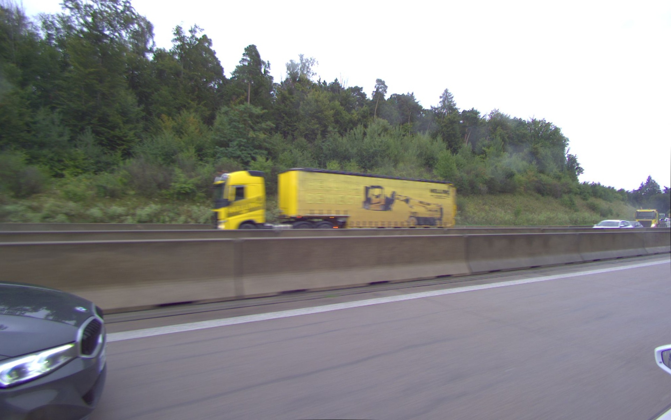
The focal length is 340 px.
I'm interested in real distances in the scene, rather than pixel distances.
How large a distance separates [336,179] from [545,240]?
38.3ft

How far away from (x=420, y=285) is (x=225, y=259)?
13.4ft

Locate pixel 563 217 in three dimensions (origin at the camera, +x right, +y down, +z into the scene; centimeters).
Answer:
(3900, 78, 5962)

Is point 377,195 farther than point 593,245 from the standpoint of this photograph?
Yes

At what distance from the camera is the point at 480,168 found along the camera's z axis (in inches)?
2239

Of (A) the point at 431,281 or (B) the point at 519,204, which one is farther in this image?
(B) the point at 519,204

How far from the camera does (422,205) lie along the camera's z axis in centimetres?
2413

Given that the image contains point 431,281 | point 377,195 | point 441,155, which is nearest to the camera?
point 431,281

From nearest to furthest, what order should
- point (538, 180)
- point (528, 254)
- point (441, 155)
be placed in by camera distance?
1. point (528, 254)
2. point (441, 155)
3. point (538, 180)

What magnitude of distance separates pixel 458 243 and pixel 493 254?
1.49 metres

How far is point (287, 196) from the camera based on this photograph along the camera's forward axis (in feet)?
62.1

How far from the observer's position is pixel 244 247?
621 cm

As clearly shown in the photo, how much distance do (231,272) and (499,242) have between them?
765cm

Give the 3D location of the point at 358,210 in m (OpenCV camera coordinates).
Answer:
(1.25, -0.10, 21.18)

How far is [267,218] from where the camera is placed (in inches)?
723

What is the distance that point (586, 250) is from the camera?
499 inches

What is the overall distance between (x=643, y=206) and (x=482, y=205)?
104 feet

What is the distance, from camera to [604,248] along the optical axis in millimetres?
13198

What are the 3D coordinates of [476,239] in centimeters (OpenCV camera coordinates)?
(382, 71, 953)

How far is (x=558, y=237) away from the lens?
11.9 m

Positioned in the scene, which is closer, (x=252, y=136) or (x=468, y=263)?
(x=468, y=263)

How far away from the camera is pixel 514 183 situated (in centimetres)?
6210

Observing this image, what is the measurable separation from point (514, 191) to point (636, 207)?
18528mm
